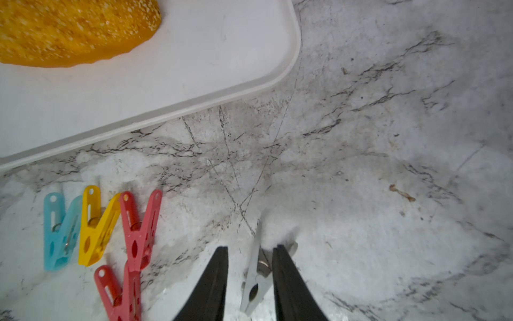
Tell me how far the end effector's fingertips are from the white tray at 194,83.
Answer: My estimate: 12.7 centimeters.
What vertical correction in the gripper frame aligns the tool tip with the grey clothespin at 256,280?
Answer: Go 4.8 centimeters down.
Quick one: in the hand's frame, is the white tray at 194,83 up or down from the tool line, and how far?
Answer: Go 7.1 centimeters up.
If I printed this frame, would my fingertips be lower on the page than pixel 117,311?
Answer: No.
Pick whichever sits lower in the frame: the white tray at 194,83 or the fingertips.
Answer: The fingertips are lower in the frame.
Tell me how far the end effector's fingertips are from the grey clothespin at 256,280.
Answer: My estimate: 5.1 centimeters.
